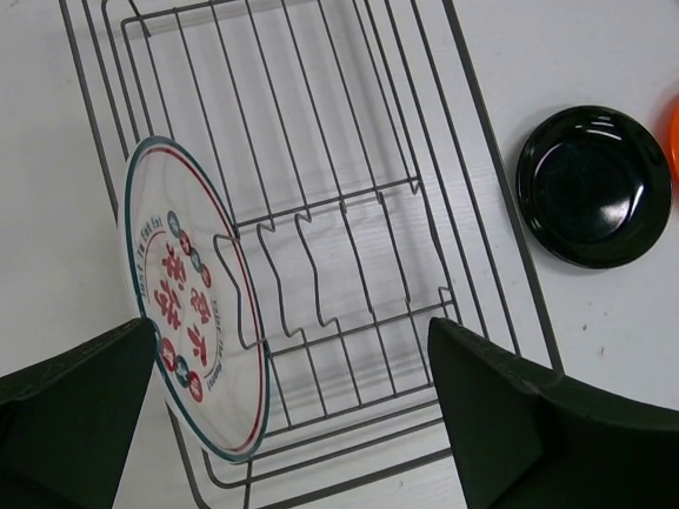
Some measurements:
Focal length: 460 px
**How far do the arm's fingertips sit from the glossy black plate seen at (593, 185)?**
About 399 mm.

